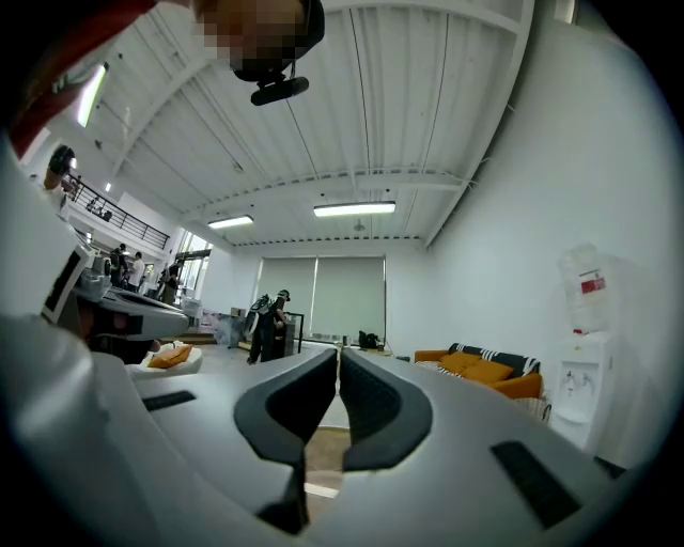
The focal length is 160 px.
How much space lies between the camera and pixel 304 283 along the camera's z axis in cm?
388.4

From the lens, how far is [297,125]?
1.32 meters

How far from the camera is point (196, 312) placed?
3314 mm

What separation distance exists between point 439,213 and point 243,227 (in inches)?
161.20

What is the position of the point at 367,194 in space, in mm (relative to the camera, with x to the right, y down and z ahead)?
(381, -1192, 2326)

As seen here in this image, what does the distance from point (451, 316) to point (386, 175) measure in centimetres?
237.6

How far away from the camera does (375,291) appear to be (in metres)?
3.53

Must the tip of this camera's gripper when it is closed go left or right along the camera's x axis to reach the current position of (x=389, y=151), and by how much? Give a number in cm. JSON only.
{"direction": "right", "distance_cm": 55.7}

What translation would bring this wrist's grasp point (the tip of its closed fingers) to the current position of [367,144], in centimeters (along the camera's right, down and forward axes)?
(28.7, -149.8, 143.0)

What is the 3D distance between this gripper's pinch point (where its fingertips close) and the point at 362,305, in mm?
3505

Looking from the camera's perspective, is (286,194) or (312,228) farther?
(312,228)

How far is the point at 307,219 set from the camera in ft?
10.00

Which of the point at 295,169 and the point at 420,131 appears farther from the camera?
the point at 295,169

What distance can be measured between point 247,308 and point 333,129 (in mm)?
4175

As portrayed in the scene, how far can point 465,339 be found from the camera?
1.83 m

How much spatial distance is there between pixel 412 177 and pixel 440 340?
2.73 meters

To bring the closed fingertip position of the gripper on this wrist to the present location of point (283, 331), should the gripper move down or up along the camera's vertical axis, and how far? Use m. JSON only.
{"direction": "down", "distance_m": 1.141}

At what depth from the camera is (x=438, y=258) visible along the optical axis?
2.96m

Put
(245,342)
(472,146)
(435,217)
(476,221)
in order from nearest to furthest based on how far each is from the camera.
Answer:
(472,146) → (476,221) → (435,217) → (245,342)

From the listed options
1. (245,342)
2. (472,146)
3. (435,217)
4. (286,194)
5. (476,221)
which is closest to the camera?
(472,146)

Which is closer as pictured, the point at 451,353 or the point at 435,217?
the point at 451,353

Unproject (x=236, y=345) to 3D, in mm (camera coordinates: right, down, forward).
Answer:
(-2455, 1706, 3176)

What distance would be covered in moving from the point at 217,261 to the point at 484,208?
6383 mm

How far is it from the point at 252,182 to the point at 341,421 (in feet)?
10.40

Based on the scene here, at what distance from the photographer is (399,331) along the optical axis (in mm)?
3136

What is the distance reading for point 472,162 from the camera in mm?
1327

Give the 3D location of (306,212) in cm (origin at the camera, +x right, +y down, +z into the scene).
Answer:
(-66.2, -110.7, 281.6)
